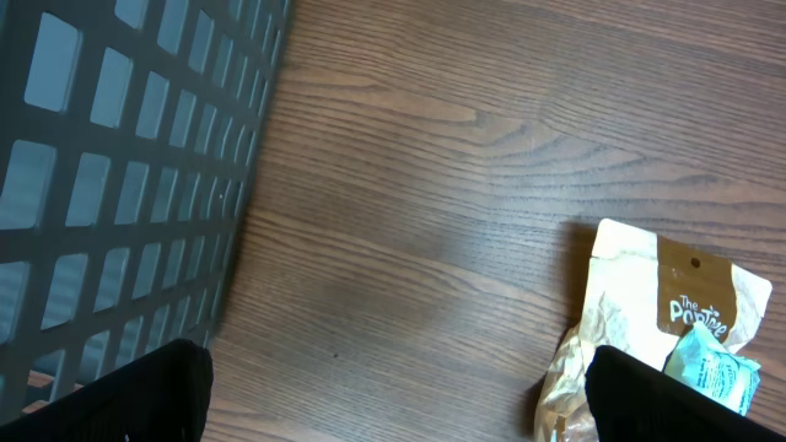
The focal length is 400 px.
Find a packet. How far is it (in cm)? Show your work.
Pixel: (719, 373)
Endpoints: (678, 345), (755, 388)
Apparent size = √((755 − 678)² + (388 − 345)²) = 88 px
Physical size ≈ 5.1 cm
Depth = focal length × physical size / apparent size = 400 × 5.1 / 88 = 23.2 cm
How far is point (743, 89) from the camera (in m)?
0.30
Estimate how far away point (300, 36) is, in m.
0.32
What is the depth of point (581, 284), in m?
0.31
